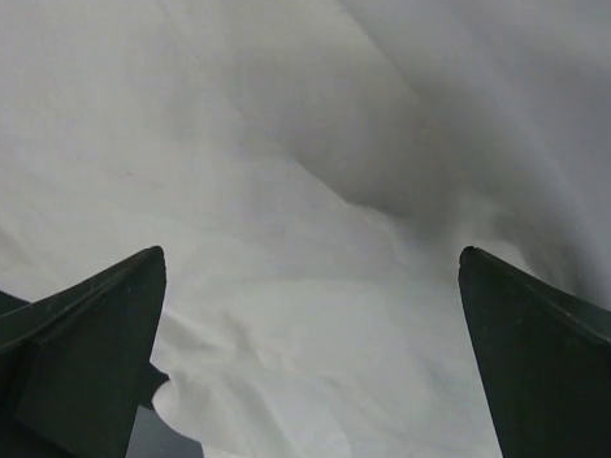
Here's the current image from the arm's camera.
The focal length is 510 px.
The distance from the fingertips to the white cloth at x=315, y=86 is five centimetres.
